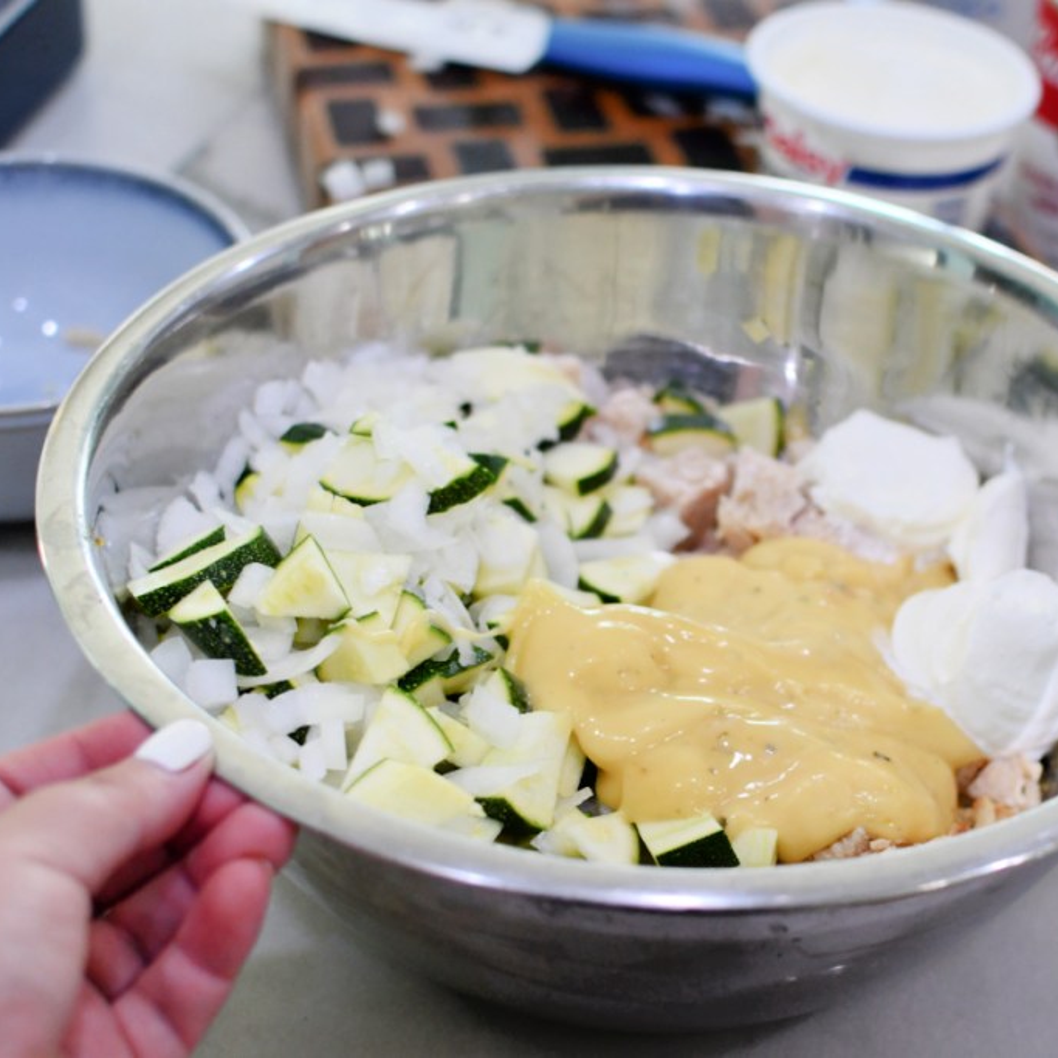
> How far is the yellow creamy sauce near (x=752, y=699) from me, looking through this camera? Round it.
~21 inches
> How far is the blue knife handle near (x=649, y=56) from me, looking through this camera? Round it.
~31 inches
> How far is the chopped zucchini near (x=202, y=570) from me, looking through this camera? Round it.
~20 inches
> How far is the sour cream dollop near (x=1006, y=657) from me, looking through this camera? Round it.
~21 inches
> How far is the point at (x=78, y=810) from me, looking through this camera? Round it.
~17 inches
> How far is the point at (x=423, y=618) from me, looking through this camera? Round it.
~21 inches
